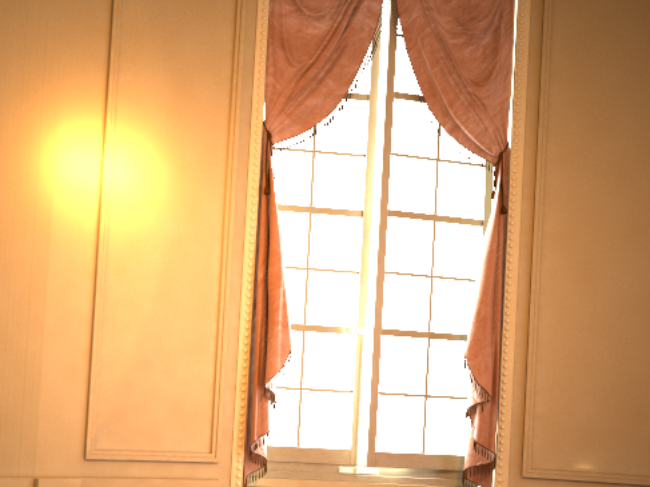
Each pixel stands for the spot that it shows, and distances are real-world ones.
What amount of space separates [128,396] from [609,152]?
2.74 m

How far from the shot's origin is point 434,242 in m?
6.33

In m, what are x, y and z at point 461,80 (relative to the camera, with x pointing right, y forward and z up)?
(0.70, 6.30, 0.84)

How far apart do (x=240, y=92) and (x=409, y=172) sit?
101cm

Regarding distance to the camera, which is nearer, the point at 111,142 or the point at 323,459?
the point at 111,142

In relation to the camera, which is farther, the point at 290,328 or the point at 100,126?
the point at 290,328

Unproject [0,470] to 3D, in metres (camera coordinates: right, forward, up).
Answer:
(-1.43, 5.09, -1.00)

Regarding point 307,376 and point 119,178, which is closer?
point 119,178

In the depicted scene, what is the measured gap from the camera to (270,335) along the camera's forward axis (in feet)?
18.9

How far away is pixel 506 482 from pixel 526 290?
99 centimetres

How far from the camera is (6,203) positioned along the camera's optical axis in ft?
17.1

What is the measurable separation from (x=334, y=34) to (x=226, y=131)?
76 cm

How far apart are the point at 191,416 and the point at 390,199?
156cm

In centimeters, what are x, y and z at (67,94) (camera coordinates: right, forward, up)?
(-119, 545, 69)

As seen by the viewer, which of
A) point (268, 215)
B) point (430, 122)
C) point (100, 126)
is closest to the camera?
point (100, 126)

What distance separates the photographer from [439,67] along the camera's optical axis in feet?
20.5

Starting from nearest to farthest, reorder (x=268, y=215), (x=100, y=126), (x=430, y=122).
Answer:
(x=100, y=126)
(x=268, y=215)
(x=430, y=122)

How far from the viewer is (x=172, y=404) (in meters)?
5.64

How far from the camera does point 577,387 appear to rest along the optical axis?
6.08m

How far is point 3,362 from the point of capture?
5.13 m

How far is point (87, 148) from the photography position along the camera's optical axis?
5.50 metres

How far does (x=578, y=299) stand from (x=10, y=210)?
113 inches

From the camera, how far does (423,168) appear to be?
20.8 feet
